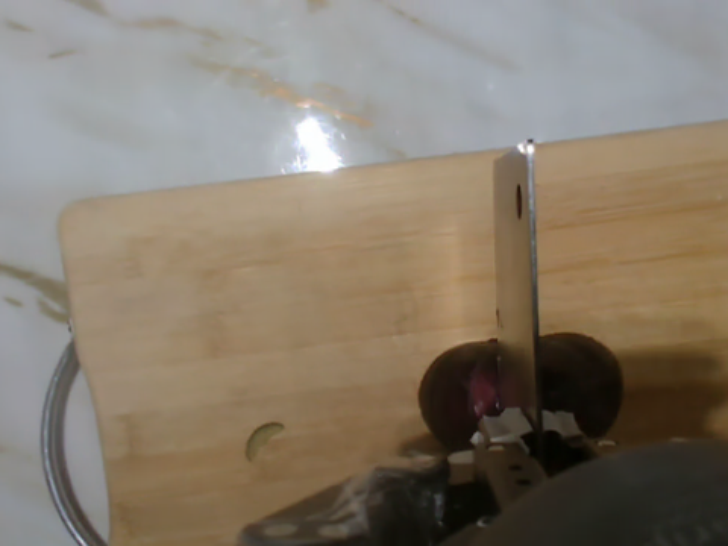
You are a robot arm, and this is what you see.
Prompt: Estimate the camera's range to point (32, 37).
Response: 0.34 metres

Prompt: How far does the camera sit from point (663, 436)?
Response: 0.31 metres

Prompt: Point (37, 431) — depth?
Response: 0.34 metres

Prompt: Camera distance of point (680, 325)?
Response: 0.31 metres

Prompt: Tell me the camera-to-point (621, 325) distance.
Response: 0.31 metres

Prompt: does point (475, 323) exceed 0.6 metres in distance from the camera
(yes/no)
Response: No

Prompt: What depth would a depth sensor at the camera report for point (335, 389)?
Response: 0.32 metres

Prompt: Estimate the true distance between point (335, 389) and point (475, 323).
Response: 0.07 metres

